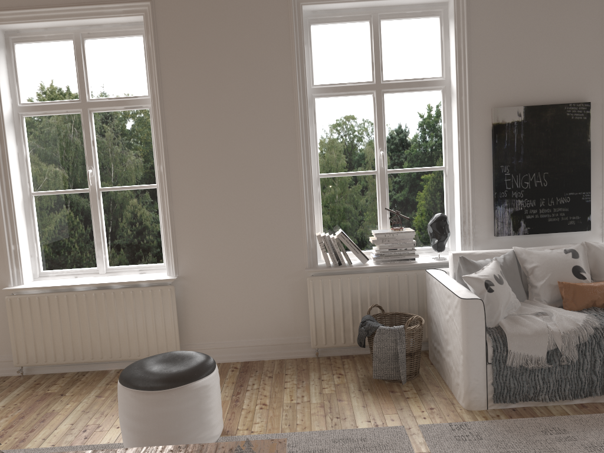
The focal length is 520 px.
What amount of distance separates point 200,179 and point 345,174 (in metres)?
1.07

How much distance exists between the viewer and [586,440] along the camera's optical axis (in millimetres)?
2515

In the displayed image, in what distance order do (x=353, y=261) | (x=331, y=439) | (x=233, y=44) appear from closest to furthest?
(x=331, y=439) < (x=233, y=44) < (x=353, y=261)

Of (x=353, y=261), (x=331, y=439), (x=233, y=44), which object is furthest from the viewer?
(x=353, y=261)

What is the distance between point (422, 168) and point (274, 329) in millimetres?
1628

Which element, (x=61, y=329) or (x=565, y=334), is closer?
(x=565, y=334)

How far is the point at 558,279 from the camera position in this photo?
3246mm

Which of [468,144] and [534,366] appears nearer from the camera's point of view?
[534,366]

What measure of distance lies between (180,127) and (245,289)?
1257mm

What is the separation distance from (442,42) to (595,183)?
4.92 ft

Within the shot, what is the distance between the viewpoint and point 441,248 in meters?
3.77

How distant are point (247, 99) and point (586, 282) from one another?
2511 millimetres

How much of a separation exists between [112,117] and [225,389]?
2.14 meters

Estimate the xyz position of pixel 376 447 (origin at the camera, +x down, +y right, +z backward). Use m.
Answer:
(1.09, 0.37, -2.57)

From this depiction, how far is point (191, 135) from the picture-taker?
3.71 m

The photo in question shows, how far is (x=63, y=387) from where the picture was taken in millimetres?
3592

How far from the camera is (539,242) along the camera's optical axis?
3.80 m

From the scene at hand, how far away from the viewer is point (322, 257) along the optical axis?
13.1ft

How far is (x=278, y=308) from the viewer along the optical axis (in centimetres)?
384

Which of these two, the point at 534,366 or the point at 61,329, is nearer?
the point at 534,366

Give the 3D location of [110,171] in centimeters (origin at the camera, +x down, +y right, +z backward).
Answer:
(-41, -144, -394)

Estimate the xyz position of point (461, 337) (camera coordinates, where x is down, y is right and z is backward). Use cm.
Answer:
(61, 88, -289)

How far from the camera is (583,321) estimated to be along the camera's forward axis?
114 inches
